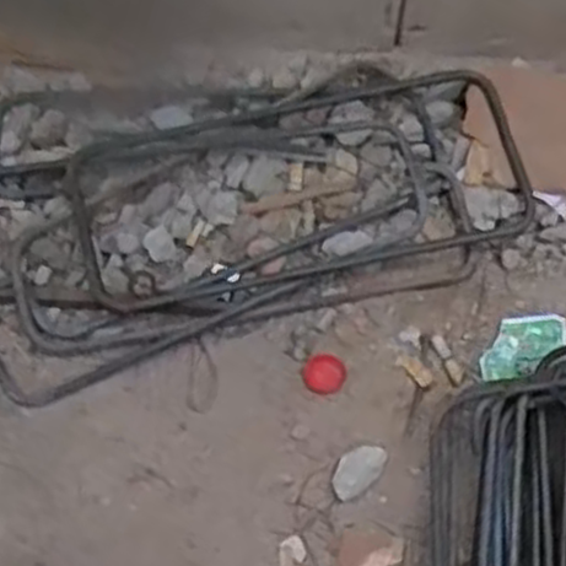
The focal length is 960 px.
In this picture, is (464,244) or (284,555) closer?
(284,555)

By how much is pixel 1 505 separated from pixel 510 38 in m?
0.556

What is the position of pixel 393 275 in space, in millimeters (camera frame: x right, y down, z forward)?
(88, -5, 759)

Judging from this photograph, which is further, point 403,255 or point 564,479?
point 403,255

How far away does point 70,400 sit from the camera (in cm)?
71.5

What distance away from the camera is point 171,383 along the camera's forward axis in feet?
2.360

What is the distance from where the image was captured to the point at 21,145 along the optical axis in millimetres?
800

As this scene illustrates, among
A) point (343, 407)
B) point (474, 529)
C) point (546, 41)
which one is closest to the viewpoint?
point (474, 529)

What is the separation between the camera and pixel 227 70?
849 millimetres

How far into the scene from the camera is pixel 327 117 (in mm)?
821

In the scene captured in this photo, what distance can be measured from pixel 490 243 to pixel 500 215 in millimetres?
26

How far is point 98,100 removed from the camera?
839 mm

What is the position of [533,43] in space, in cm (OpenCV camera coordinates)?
(21.3, -20.0, 83.0)

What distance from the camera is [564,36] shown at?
82.3 centimetres

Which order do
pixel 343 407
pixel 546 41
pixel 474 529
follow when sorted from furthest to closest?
pixel 546 41, pixel 343 407, pixel 474 529

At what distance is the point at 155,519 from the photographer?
2.212ft

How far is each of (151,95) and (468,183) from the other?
280mm

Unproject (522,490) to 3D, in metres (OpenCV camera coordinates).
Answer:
(0.163, 0.141, 0.631)

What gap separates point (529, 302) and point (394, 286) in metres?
0.107

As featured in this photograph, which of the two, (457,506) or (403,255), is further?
(403,255)

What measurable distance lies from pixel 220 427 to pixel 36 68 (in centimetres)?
34.8

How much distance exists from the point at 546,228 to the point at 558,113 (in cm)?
10.1

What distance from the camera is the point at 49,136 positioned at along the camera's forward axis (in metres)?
0.810
